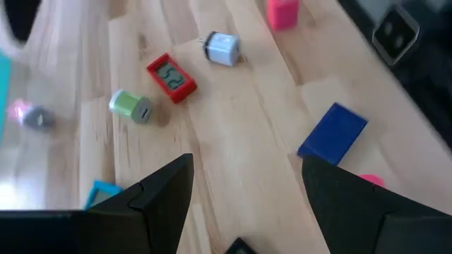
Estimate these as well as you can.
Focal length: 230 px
[request] After a left-right flip of the picture, where would the blue block @ column 327, row 144 sit relative to the red digital clock @ column 176, row 83: left or right?
[reply] Left
[request] If the image is read out row by row starting from the top, is the pink plug block @ column 284, row 14 reached after the red digital clock @ column 176, row 83?
[reply] No
[request] Which half of the photo would a careless crop have to discard to lose the blue block @ column 327, row 144, left or right?
[reply] Right
[request] Would sliding the pink plug block @ column 284, row 14 leftward in the image start closing the horizontal gap to the red digital clock @ column 176, row 83?
[reply] Yes
